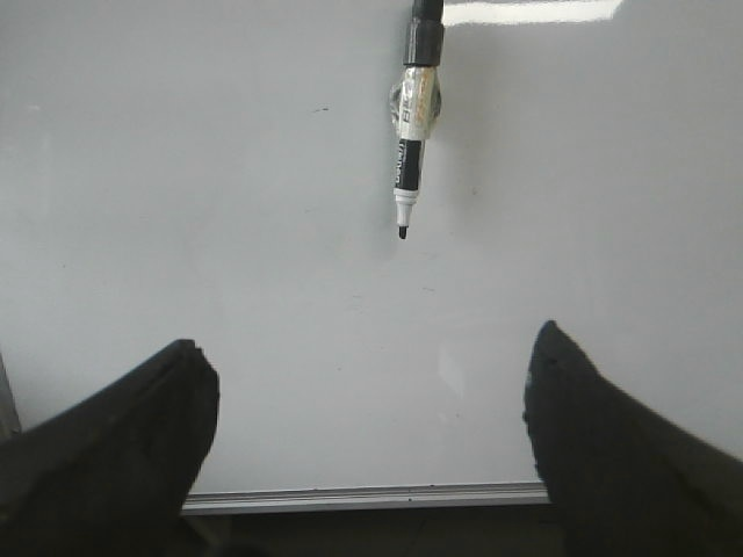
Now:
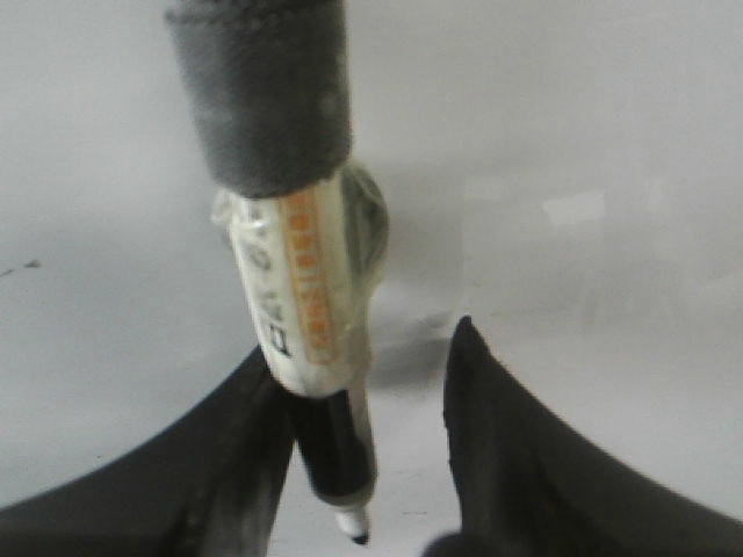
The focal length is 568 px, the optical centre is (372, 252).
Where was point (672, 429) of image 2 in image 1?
[553, 248]
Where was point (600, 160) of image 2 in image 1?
[510, 89]
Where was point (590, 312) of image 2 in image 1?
[510, 160]
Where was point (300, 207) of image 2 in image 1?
[423, 64]
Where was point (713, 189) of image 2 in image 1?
[548, 108]
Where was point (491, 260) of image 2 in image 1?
[474, 125]
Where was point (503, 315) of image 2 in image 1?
[477, 154]
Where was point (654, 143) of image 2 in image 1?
[526, 85]
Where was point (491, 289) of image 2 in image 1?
[473, 140]
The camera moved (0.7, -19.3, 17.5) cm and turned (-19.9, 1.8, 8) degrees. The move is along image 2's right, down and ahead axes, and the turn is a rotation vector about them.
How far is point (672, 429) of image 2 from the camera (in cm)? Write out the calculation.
In image 1: (553, 248)
Lens distortion: small
Corrected for the turn = (553, 248) rotated by (19.9, -1.8, -8) degrees = (529, 17)
Parallax in y = 17 - 429 = -412 px
Pixels from centre = 17 - 252 = -235 px
Depth = (focal length * move down - pixels from centre * move ahead) / parallax = (568 * (-19.3) - (-235) * 17.5) / (-412) = (-10962.4 - (-4112.5)) / (-412) = -6849.9 / (-412) = 16.6 cm
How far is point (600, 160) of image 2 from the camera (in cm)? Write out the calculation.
In image 1: (510, 89)
Lens distortion: small
Corrected for the turn = (510, 89) rotated by (19.9, -1.8, -8) degrees = (472, -178)
Parallax in y = -178 - 160 = -338 px
Pixels from centre = -178 - 252 = -430 px
Depth = (focal length * move down - pixels from centre * move ahead) / parallax = (568 * (-19.3) - (-430) * 17.5) / (-338) = (-10962.4 - (-7525)) / (-338) = -3437.4 / (-338) = 10.2 cm
